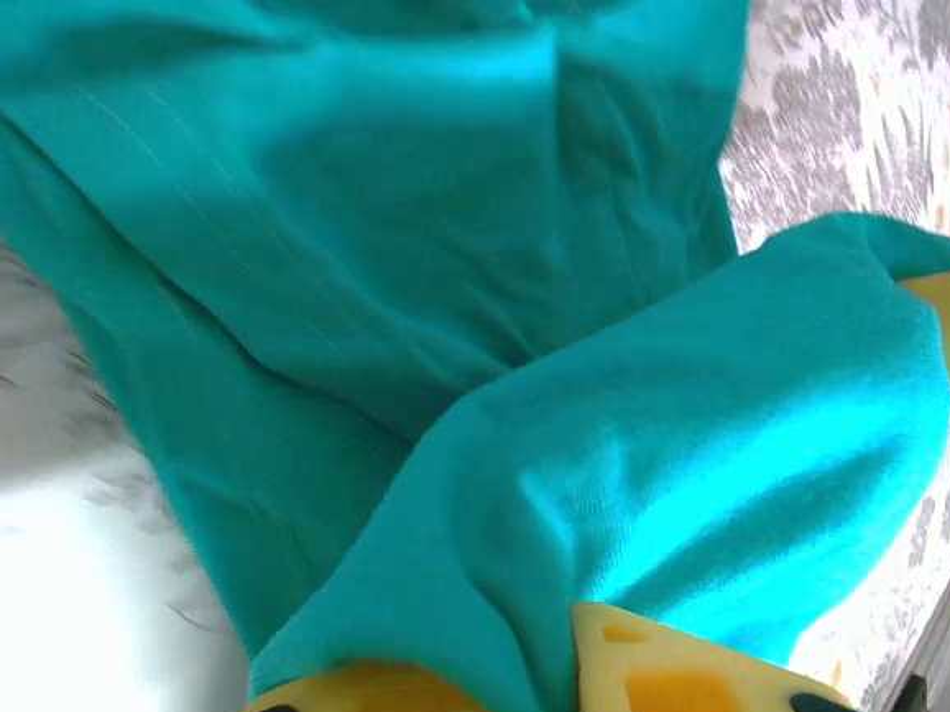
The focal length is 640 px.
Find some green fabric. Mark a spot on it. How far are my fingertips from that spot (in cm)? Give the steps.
Where the fingertips would meet: pixel (543, 630), depth ≈ 9.4 cm
Green fabric: pixel (313, 222), depth ≈ 12.1 cm
Forward = object depth − fingertip depth = 12.1 − 9.4 = 2.7 cm
Right of the fingertips ≈ -4.3 cm
Down from the fingertips ≈ -6.7 cm
Straight-line distance = √(forward² + right² + down²) = √(2.7² + (-4.3)² + (-6.7)²) = 8.4 cm
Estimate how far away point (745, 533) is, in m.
0.109
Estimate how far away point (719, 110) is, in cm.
20.9
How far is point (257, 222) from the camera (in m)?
0.107
